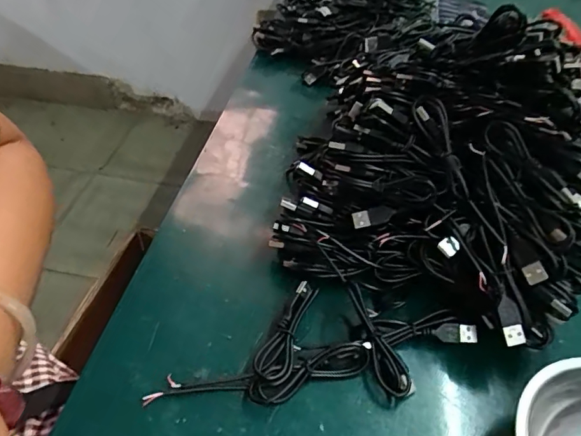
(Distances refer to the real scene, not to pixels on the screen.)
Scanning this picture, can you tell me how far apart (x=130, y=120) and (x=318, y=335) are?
161.2 centimetres

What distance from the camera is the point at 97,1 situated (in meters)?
1.467

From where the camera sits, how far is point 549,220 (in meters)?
0.308

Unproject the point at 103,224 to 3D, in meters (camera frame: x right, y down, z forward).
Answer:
(-0.538, 0.018, 1.358)

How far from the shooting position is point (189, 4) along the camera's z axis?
1.389m

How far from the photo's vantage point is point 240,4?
1.282 meters

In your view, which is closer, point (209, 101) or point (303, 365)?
point (303, 365)

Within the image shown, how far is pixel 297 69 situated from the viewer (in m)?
0.605

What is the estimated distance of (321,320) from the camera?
33.3cm

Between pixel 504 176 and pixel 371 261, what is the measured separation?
0.111 m

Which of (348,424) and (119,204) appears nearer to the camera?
(348,424)

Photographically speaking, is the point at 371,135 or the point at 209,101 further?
the point at 209,101

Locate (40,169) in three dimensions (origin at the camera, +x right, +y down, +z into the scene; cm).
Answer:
(-17.2, -3.3, 32.5)

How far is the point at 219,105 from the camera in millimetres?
1650

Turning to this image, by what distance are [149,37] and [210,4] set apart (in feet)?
1.001

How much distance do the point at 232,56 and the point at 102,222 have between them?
0.638m

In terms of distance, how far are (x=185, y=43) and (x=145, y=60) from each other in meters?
0.187

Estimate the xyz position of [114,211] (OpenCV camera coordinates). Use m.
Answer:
(-0.519, -0.019, 1.395)

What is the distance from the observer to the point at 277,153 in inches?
18.81

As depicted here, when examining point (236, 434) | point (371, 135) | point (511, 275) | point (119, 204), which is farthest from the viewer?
point (119, 204)

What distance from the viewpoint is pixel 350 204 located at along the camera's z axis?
0.361m

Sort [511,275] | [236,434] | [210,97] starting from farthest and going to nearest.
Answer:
1. [210,97]
2. [511,275]
3. [236,434]

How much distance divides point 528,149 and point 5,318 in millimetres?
332
